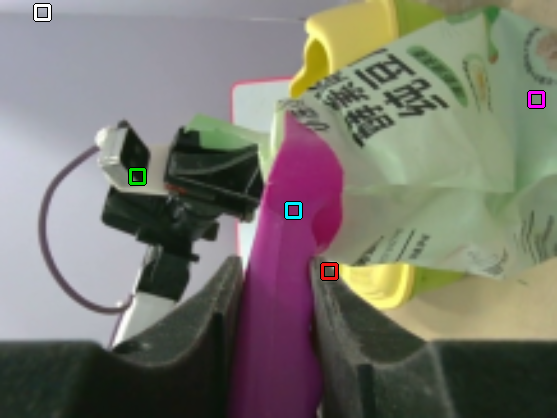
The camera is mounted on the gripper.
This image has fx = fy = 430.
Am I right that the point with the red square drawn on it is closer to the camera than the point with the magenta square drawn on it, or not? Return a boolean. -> True
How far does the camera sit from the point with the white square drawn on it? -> About 97.7 cm.
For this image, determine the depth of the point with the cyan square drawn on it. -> About 15.4 cm.
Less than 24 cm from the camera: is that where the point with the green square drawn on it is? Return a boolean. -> False
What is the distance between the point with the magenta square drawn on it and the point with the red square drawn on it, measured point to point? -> About 16.5 cm.
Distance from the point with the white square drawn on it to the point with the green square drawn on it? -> About 83.1 cm.
